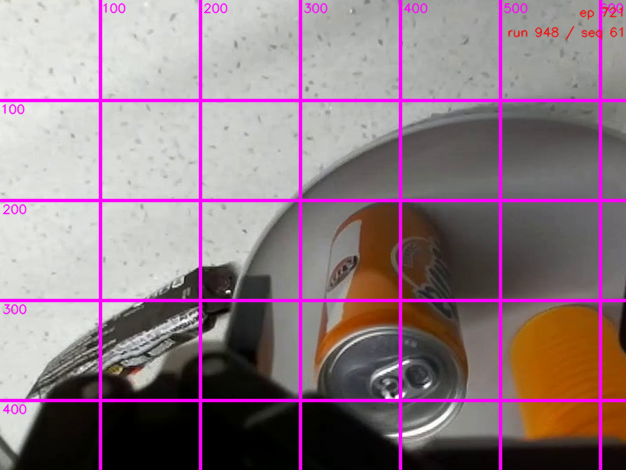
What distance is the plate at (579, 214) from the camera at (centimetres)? 31.1 cm
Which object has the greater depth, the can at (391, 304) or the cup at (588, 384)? The cup
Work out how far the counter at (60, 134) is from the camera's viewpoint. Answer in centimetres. 31.3 cm
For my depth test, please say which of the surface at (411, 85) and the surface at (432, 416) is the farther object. The surface at (411, 85)
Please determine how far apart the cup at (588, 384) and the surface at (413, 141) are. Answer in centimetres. 13.0 cm
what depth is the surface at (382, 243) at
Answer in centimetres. 27.7 cm
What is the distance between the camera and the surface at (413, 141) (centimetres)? 29.7 cm
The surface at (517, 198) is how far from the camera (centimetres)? 31.0 cm
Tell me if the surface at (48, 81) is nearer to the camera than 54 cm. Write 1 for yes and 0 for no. 1
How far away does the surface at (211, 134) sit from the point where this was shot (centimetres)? 30.8 cm
